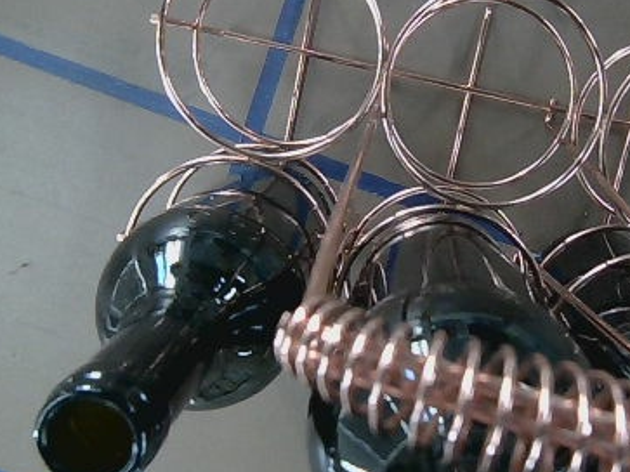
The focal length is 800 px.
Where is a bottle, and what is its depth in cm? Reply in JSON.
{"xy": [193, 294], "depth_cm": 25.6}
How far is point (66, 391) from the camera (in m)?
0.185
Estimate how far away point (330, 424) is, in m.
0.188
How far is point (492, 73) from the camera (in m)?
0.412
